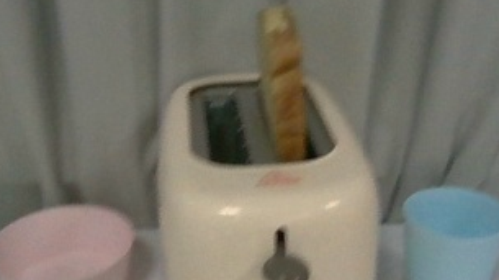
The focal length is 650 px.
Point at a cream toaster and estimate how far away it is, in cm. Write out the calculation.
Location: (269, 241)
Endpoints: (164, 250), (377, 235)
Apparent size = √((377 − 164)² + (250 − 235)²) = 214 px
Real size ≈ 12.1 cm
Distance = focal length × real size / apparent size = 650 × 12.1 / 214 = 36.8 cm
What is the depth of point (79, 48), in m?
0.500
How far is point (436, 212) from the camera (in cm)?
51.3
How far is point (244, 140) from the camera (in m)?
0.417
